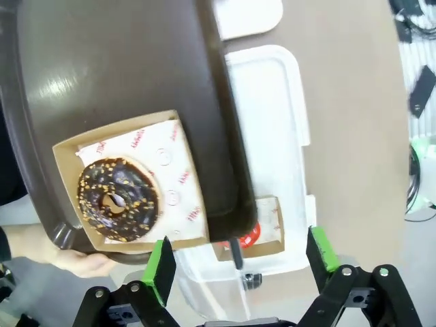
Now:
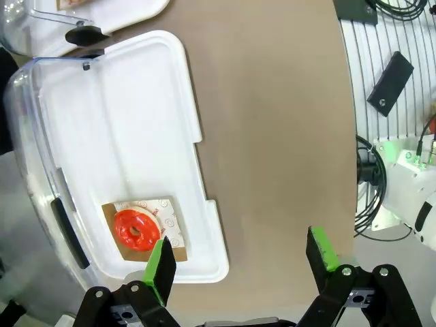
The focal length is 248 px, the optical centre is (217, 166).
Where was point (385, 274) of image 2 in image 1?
on the gripper
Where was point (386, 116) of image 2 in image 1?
[418, 118]
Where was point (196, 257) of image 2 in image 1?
[289, 248]
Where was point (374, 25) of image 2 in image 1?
[409, 43]
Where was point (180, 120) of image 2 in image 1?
[288, 126]
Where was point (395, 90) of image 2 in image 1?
[425, 96]
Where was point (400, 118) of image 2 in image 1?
[427, 119]
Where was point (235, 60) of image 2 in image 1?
[332, 76]
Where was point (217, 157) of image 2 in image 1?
[315, 157]
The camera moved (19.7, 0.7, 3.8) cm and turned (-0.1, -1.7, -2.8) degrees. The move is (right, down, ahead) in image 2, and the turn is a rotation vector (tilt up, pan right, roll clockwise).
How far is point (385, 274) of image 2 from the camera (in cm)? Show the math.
In image 1: it moves with the camera, so can't triangulate
Depth: about 8.3 cm
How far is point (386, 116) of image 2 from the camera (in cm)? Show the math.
In image 1: (418, 118)
Lens distortion: too large to triangulate
Depth: about 45.2 cm
